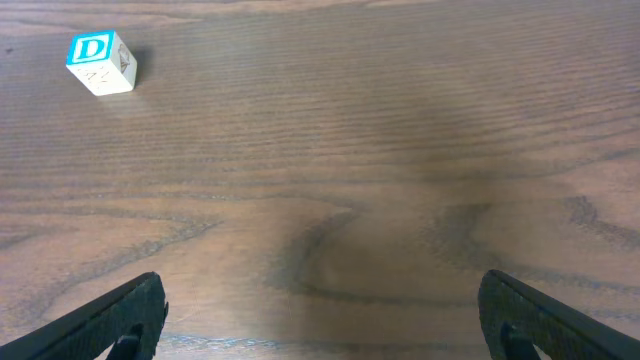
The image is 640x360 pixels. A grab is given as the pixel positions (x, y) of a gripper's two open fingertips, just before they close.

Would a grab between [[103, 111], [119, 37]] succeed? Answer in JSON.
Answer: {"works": true}

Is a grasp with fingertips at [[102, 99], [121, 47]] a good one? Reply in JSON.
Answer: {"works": true}

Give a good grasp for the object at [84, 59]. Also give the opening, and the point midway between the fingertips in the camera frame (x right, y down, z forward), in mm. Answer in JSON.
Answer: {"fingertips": [[60, 80], [159, 76]], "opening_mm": 76, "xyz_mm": [-153, -74, 238]}

